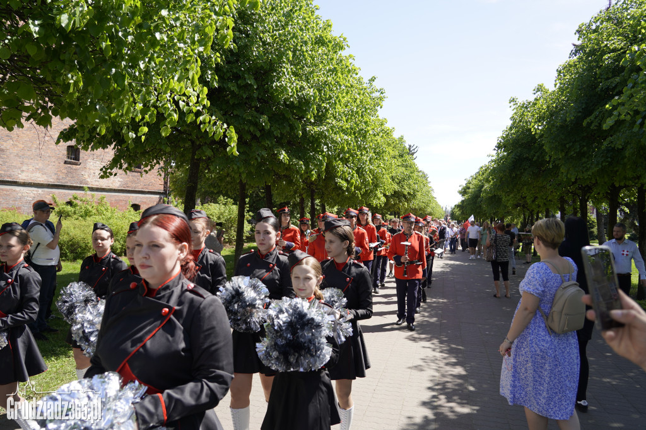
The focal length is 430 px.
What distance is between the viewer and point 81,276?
478 centimetres

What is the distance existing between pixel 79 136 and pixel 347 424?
8.47 m

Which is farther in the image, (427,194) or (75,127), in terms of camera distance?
(427,194)

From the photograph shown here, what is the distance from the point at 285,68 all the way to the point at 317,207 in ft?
90.9

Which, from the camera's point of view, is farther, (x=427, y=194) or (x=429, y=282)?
(x=427, y=194)

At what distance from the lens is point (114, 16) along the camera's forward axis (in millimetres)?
4359

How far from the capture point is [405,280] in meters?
8.89

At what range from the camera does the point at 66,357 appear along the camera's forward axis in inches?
257

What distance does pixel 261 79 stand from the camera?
1052 centimetres

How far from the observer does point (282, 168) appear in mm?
12000

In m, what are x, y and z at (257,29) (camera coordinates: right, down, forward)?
(-1.58, -4.45, 10.34)

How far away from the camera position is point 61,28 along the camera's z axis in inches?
165

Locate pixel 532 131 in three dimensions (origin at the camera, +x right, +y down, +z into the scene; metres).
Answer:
(7.30, -2.92, 15.08)

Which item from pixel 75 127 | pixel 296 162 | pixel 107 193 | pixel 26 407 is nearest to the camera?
pixel 26 407

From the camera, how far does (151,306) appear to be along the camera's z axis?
1.99m

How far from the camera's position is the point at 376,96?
22391 millimetres

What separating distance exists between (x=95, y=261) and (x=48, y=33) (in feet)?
7.83

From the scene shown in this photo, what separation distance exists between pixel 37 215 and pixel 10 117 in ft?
12.8

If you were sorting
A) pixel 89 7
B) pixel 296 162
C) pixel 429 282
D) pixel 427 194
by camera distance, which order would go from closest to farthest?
pixel 89 7, pixel 296 162, pixel 429 282, pixel 427 194

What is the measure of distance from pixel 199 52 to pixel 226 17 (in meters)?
0.92

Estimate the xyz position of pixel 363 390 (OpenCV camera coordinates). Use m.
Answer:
(0.52, 2.23, 5.49)

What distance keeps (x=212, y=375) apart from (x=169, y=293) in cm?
44

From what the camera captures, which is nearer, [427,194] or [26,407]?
[26,407]
